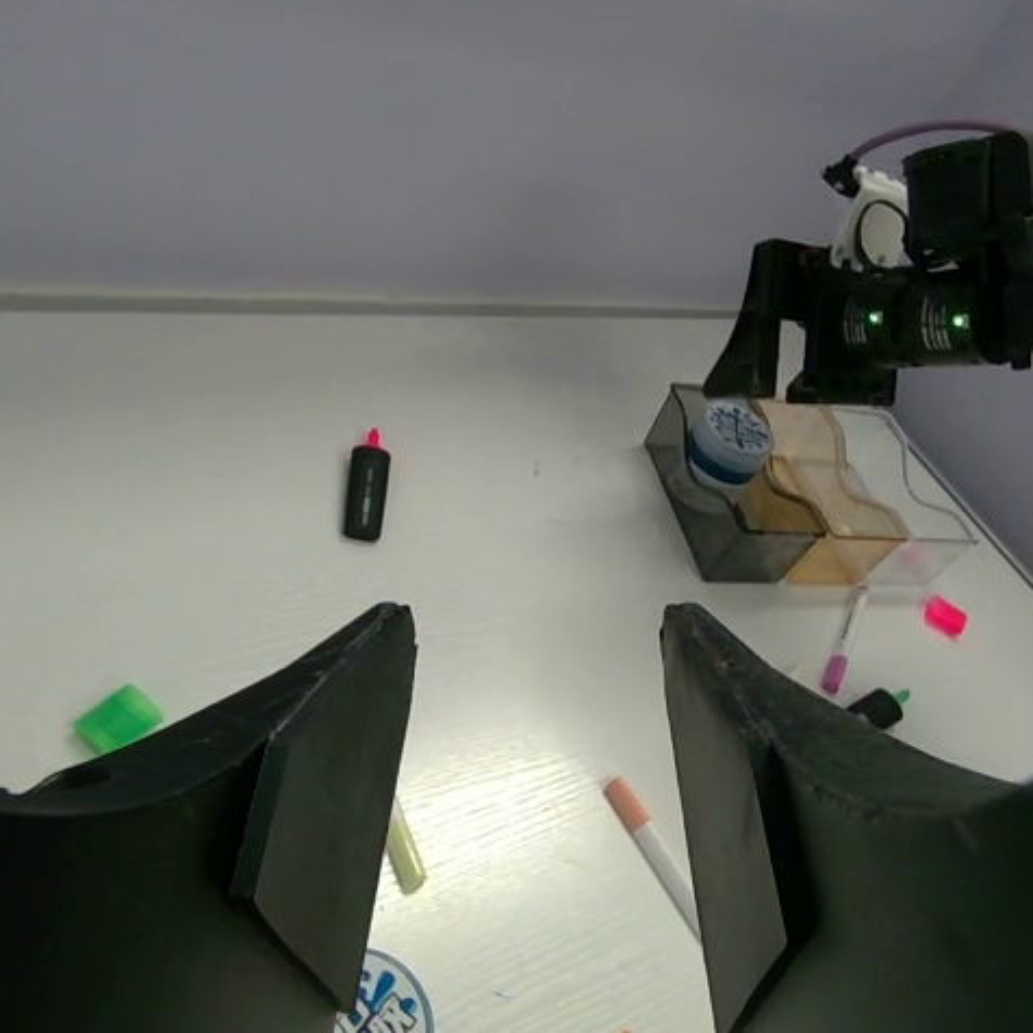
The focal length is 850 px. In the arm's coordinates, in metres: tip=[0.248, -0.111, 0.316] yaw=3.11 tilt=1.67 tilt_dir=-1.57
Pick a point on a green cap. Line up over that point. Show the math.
Green cap: pixel (124, 717)
Spot straight below the gripper: below the image
Offset right in the image ≈ -0.113 m
Offset up in the image ≈ 0.129 m
Image right, in the arm's axes = (cos(yaw), sin(yaw)) = (cos(3.11), sin(3.11)) = (-1.000, 0.032)
Image up, in the arm's axes = (-sin(yaw), cos(yaw)) = (-0.032, -1.000)
Move = offset right · image right + offset up · image up = -0.113 · (-1.000, 0.032) + 0.129 · (-0.032, -1.000) = (0.109, -0.133) m
Goal = tip + move = (0.248, -0.111) + (0.109, -0.133) = (0.357, -0.244) m
Distance to move = √(0.109² + (-0.133)²) = 0.172 m
Lined up to begin with (within 0.02 m)? 0.172 ≥ 0.02, so no
